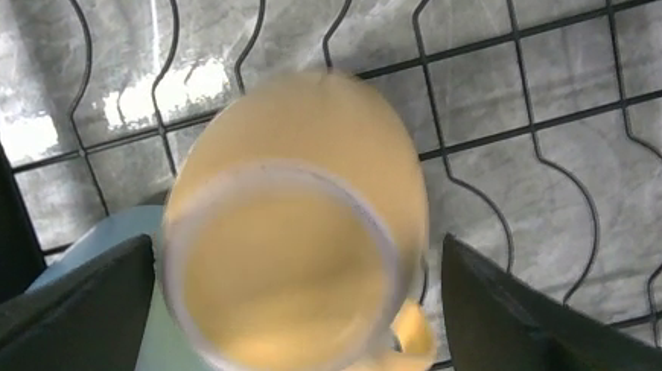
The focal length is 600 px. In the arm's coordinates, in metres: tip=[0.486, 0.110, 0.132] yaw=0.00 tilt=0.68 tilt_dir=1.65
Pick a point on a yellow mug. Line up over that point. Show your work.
Yellow mug: at (297, 206)
Spot straight below the gripper: (293, 253)
Error right in the picture ~ 0.002 m
Error up in the picture ~ 0.015 m
Picture right, in the arm's axes = (cos(yaw), sin(yaw)) = (cos(0.00), sin(0.00)) = (1.000, 0.000)
Picture up, in the arm's axes = (-sin(yaw), cos(yaw)) = (0.000, 1.000)
Move = error right * picture right + error up * picture up = 0.002 * (1.000, 0.000) + 0.015 * (0.000, 1.000) = (0.002, 0.015) m
Goal = tip + move = (0.486, 0.110) + (0.002, 0.015) = (0.488, 0.125) m
Distance to move = sqrt(0.002**2 + 0.015**2) = 0.015 m
Lined up before moving (within 0.02 m)? 0.015 < 0.02, so yes
